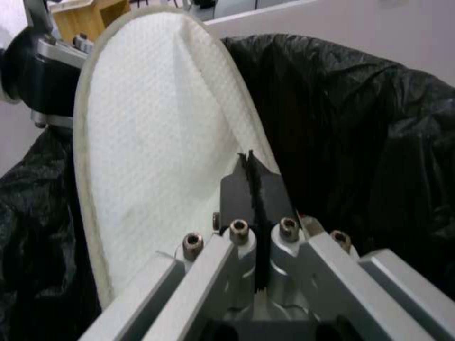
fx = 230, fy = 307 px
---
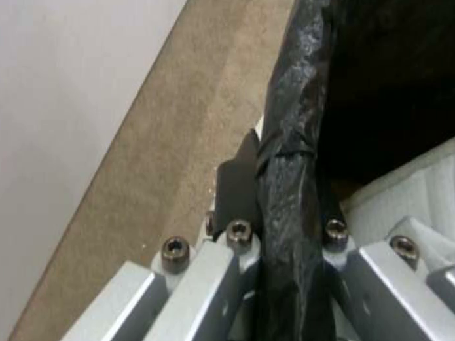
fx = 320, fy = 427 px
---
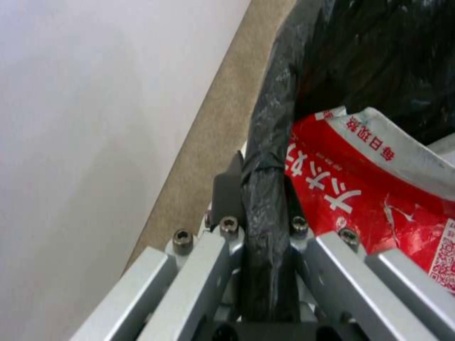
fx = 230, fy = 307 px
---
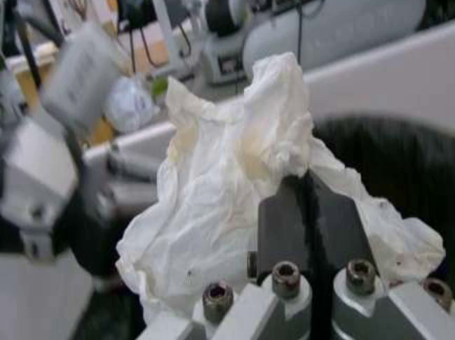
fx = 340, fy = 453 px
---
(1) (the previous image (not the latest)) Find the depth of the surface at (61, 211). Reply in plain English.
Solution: The range from the camera to the surface at (61, 211) is 297 millimetres.
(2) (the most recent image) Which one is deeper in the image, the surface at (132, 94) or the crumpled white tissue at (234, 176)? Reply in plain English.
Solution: For the crumpled white tissue at (234, 176) versus the surface at (132, 94), the deeper object is the surface at (132, 94).
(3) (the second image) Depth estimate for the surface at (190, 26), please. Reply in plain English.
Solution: Seen from the camera, the surface at (190, 26) lies at a depth of 727 millimetres.
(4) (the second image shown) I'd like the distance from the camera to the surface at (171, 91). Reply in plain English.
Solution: The depth of the surface at (171, 91) is 651 millimetres.
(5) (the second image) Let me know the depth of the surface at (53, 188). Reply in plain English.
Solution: The surface at (53, 188) lies at roughly 474 millimetres from the camera.
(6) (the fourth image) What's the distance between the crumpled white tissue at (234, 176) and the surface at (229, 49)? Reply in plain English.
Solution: distance from the crumpled white tissue at (234, 176) to the surface at (229, 49) is roughly 1947 millimetres
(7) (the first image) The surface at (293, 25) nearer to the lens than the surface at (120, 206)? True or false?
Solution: false
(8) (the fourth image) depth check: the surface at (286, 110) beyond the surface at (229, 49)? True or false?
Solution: false
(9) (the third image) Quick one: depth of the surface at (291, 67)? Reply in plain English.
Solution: The surface at (291, 67) is at a depth of 118 millimetres.
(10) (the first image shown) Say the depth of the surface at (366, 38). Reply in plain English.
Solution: The surface at (366, 38) sits 393 millimetres from the camera.
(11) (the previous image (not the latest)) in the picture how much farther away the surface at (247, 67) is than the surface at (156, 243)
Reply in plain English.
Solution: The extra depth of the surface at (247, 67) over the surface at (156, 243) is 261 millimetres.
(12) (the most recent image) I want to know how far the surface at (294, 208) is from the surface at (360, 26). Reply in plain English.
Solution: The surface at (360, 26) lies at a distance from the surface at (294, 208) of about 858 millimetres.
